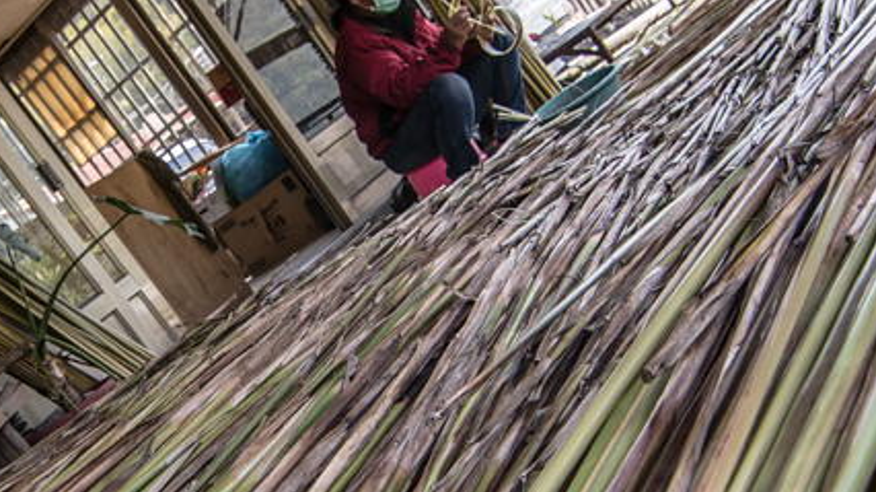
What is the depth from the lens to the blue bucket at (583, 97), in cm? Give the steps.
Opposite edges: (538, 121), (619, 67)
Real size across the line of sight ≈ 23.8 cm
Size in the image = sqrt((619 - 538)^2 + (121 - 67)^2) = 97 px
Focal length ≈ 1000 px
Depth = focal length * real size / size in the image = 1000 * 23.8 / 97 = 245.4 cm
